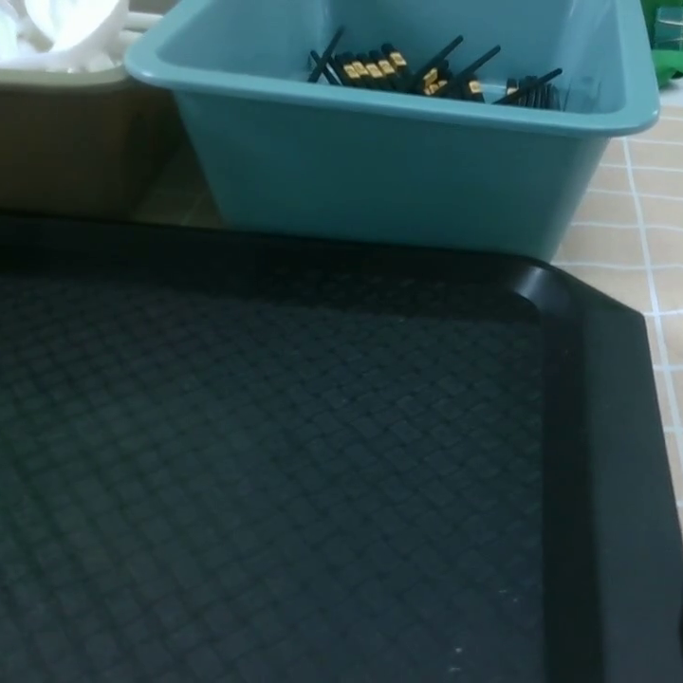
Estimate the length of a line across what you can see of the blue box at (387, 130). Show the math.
Physical span ≈ 20.2 cm
Endpoints: (188, 130), (641, 130)
Apparent span = 641 - 188 = 453 px
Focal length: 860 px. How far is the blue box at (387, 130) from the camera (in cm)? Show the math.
Depth = focal length · physical span / apparent span = 860 · 20.2 / 453 = 38.3 cm
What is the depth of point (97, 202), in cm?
44.0
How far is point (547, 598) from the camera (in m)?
0.280
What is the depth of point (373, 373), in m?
0.368
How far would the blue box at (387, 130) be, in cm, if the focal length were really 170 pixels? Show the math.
Depth = focal length · physical span / apparent span = 170 · 20.2 / 453 = 7.6 cm
